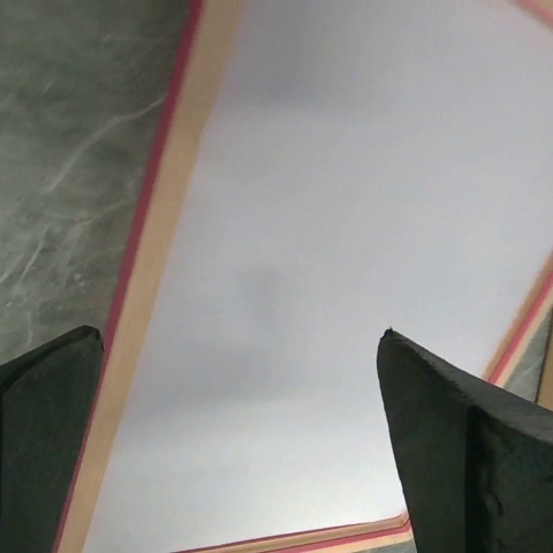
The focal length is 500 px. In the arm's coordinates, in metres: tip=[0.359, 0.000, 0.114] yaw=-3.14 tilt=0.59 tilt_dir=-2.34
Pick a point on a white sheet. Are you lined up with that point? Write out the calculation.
White sheet: pixel (418, 126)
Going straight down, the gripper lands at: (150, 222)
Error right in the image: about 0.159 m
Error up in the image: about 0.034 m
Image right, in the arm's axes = (cos(yaw), sin(yaw)) = (cos(-3.14), sin(-3.14)) = (-1.000, -0.002)
Image up, in the arm's axes = (-sin(yaw), cos(yaw)) = (0.002, -1.000)
Move = error right * image right + error up * image up = 0.159 * (-1.000, -0.002) + 0.034 * (0.002, -1.000) = (-0.159, -0.034) m
Goal = tip + move = (0.359, 0.000) + (-0.159, -0.034) = (0.200, -0.034) m
Distance to move = sqrt((-0.159)^2 + (-0.034)^2) = 0.163 m
Lined up (within 0.02 m)? 0.163 >= 0.02, so no
